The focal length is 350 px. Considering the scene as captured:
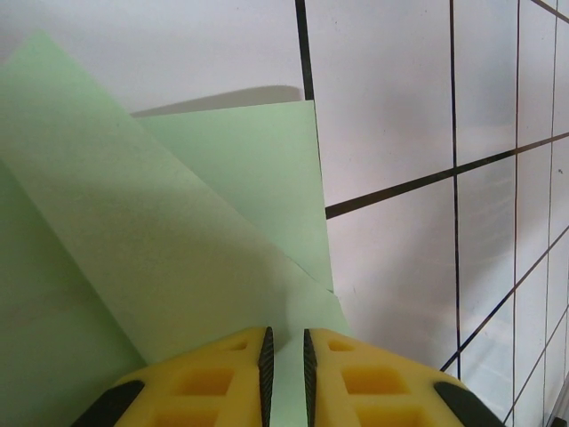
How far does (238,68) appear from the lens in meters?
0.086

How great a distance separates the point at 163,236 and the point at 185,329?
2.3 centimetres

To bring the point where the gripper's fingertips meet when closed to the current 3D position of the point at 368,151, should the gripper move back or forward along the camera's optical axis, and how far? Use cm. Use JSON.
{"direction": "forward", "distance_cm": 3.1}

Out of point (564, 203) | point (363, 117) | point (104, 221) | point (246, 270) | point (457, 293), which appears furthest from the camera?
point (564, 203)

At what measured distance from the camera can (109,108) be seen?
0.067 m

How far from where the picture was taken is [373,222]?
0.130m

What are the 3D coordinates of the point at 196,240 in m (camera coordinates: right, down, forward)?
(-0.020, 0.006, 0.083)

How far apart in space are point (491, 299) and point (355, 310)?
14.7 cm

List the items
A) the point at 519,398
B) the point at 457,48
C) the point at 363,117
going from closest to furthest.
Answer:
1. the point at 363,117
2. the point at 457,48
3. the point at 519,398

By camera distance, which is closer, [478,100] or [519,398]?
[478,100]

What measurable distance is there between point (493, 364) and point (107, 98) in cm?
27.5

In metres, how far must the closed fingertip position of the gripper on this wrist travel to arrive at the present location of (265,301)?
0.013

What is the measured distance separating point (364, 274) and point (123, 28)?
0.104 m

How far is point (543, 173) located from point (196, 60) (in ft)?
1.040

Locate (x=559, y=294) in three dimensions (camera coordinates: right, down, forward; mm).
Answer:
(294, 83, 370)

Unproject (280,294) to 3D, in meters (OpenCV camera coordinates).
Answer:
(-0.001, 0.023, 0.102)

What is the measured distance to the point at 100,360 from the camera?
69 millimetres

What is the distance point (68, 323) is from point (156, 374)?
19 millimetres

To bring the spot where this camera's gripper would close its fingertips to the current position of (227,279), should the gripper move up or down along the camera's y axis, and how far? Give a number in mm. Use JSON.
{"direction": "up", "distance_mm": 18}

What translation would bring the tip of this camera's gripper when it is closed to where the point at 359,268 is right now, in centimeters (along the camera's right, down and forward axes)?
(2.6, -1.5, 3.2)

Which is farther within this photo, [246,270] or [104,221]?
[246,270]

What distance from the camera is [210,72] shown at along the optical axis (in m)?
0.081

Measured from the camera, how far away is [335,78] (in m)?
0.110

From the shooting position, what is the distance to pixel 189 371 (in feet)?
0.228

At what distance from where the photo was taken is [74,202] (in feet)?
0.213

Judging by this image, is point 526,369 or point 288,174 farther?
point 526,369

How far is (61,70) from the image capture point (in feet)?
0.201
